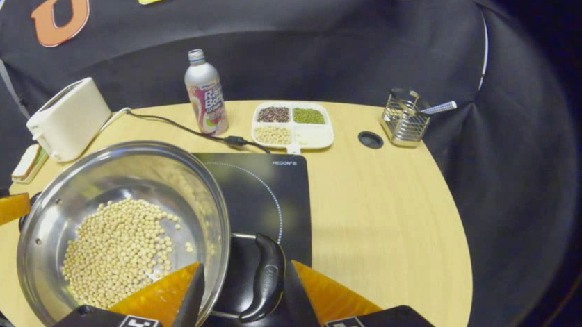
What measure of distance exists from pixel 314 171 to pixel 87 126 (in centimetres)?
57.5

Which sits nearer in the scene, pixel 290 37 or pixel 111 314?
pixel 111 314

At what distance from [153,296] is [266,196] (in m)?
0.205

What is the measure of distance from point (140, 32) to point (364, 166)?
675mm

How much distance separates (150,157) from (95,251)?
0.509 ft

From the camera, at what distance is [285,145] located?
40.4 cm

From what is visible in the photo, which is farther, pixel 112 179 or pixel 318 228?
pixel 318 228

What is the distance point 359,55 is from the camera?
543 millimetres

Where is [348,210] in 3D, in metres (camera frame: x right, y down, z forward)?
(0.088, 0.077, 0.323)

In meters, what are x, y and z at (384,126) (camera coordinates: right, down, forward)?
(0.216, -0.096, 0.471)

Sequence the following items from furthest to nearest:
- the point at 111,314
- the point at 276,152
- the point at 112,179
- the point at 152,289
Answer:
1. the point at 276,152
2. the point at 112,179
3. the point at 152,289
4. the point at 111,314

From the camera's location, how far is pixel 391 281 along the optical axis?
9.50 inches

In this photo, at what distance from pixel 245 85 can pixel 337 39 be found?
30.6 cm

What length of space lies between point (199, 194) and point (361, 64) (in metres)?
0.590

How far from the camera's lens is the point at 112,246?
0.183m

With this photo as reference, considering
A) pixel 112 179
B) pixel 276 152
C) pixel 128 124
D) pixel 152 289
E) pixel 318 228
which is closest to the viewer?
pixel 152 289

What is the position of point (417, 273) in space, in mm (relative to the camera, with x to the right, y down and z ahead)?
(196, 168, 248)

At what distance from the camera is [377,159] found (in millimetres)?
407

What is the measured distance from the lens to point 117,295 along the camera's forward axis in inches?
5.59

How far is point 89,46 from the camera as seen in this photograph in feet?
1.232

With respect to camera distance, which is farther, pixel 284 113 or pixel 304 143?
pixel 284 113

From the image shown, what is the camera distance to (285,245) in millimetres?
228

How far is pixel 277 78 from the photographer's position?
1.955 feet
